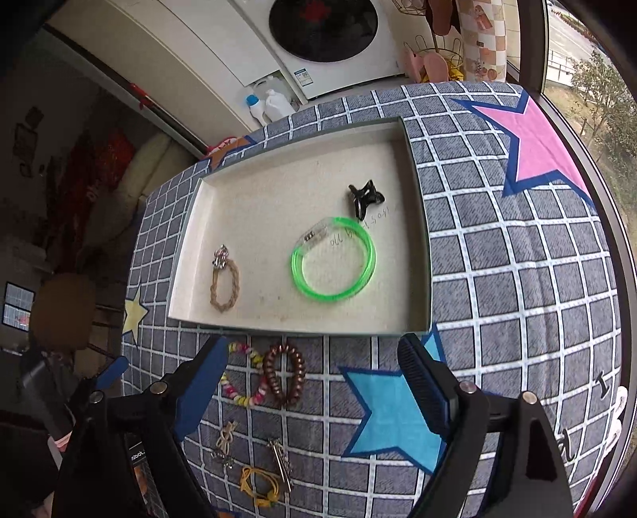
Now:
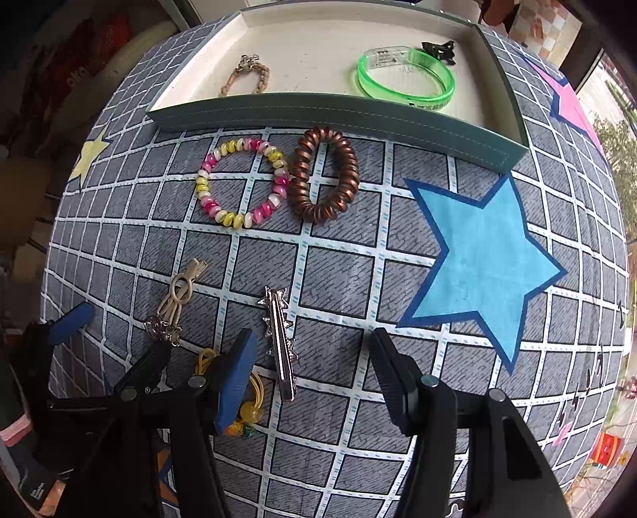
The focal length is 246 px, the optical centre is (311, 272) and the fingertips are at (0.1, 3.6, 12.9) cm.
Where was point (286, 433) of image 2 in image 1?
[294, 505]
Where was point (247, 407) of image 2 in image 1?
[271, 493]
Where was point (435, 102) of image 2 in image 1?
[355, 289]
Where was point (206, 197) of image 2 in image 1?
[226, 385]
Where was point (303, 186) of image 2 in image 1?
[275, 385]
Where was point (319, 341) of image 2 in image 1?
[301, 463]
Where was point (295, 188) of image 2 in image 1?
[271, 386]
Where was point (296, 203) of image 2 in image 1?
[275, 394]
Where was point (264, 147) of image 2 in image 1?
[249, 352]
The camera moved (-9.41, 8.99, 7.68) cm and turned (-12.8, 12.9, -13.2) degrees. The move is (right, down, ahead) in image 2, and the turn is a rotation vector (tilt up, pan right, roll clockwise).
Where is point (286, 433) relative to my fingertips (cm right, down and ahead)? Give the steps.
Same point in image 1: (294, 505)
Lens distortion: too large to triangulate
Depth by eye ≈ 12.3 cm
Right of the camera ≈ -1.5 cm
Down from the camera ≈ 9.6 cm
Offset = (right, down, depth) - fingertips = (-1.5, 9.6, 12.3) - (0.1, 3.6, 12.9) = (-1.6, 6.0, -0.6) cm
Would the fingertips close on that exact spot? no
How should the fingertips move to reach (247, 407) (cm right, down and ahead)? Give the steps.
Same point in image 1: (271, 493)
Lens distortion: too large to triangulate
Depth by eye ≈ 12.2 cm
Right of the camera ≈ -3.7 cm
Down from the camera ≈ 7.7 cm
Offset = (right, down, depth) - fingertips = (-3.7, 7.7, 12.2) - (0.1, 3.6, 12.9) = (-3.8, 4.1, -0.7) cm
Would the fingertips close on that exact spot? no
